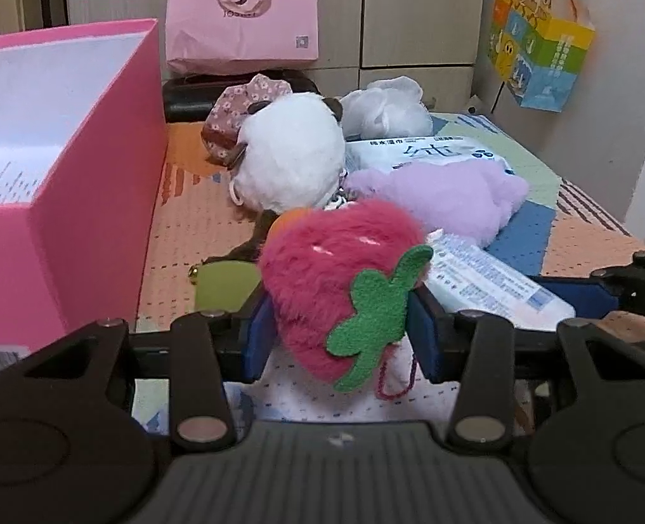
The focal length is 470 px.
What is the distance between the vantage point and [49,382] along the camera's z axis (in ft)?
0.227

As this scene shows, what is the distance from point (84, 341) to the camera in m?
0.092

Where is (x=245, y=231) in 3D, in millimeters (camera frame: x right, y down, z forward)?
(-48, -18, 296)

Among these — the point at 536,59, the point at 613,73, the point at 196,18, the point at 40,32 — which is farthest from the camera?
the point at 196,18

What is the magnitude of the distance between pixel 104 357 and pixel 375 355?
9.0 centimetres

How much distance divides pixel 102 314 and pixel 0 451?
5.18 inches

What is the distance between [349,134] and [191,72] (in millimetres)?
653

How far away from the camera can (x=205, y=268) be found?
0.690 feet

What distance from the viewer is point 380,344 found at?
5.94 inches

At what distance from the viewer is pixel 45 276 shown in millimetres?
122

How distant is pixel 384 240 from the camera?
0.150 meters

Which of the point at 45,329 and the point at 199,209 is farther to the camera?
the point at 199,209

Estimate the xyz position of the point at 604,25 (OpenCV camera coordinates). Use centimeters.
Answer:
(53.5, -42.3, 69.3)

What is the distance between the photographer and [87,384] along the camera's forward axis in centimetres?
7.2

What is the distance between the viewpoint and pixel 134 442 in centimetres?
5.9

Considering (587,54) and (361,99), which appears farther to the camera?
(587,54)

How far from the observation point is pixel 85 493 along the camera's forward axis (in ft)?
0.156

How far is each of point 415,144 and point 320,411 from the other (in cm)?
24.8

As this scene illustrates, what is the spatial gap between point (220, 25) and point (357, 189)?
73.5 centimetres

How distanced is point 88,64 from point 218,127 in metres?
0.132

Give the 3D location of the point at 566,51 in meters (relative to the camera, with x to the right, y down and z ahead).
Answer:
(0.462, -0.381, 0.744)

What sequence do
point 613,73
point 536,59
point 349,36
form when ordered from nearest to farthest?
point 613,73 → point 536,59 → point 349,36

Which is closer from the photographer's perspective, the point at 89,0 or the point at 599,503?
the point at 599,503
